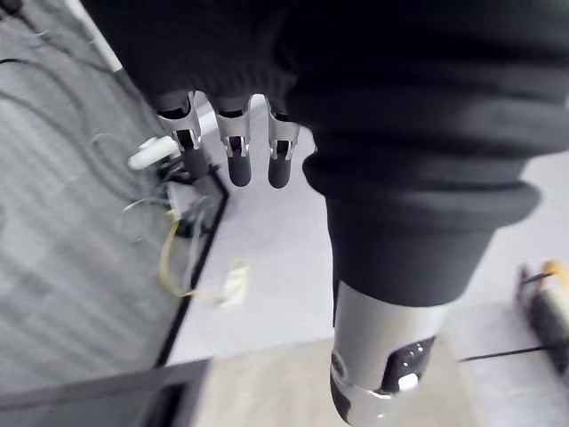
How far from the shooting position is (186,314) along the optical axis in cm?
85.3

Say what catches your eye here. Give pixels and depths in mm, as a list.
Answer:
- floor (62, 268): 791 mm

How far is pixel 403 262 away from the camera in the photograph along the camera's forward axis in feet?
0.207

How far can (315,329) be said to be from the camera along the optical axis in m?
0.696

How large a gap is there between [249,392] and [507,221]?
0.692m

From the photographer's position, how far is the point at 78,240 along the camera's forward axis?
846mm

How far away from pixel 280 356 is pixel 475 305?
47.5 centimetres

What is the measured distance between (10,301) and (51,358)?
0.183 meters

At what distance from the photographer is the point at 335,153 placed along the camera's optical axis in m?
0.063

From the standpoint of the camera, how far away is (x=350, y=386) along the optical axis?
0.303 ft

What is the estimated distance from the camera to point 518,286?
623 mm

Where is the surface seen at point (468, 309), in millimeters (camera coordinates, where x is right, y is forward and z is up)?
(406, 624, -205)

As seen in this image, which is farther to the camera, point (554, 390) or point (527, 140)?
point (554, 390)

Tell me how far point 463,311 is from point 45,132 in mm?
1265

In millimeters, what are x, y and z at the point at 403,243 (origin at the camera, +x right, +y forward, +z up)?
(25, 61, -5)

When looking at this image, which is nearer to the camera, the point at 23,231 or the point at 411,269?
the point at 411,269

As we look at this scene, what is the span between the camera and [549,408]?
449 millimetres

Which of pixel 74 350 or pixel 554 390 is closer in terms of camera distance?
pixel 554 390
